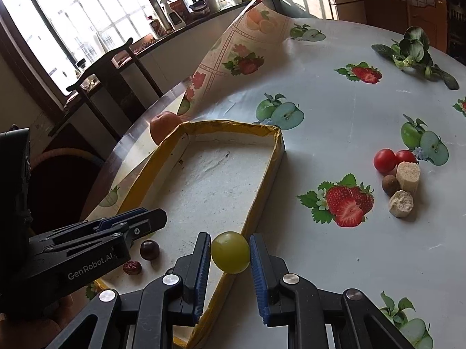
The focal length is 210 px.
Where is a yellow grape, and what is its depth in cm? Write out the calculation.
Pixel: (230, 252)
Endpoints: (230, 231), (230, 274)
Size in pixels = 274 - 231 = 43 px
Actual size: about 2.6 cm
Depth = focal length * actual size / size in pixels = 210 * 2.6 / 43 = 12.7 cm
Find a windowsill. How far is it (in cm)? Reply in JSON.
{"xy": [196, 22], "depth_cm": 106.4}
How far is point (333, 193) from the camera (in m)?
0.238
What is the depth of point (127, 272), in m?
0.250
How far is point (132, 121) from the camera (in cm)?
112.0
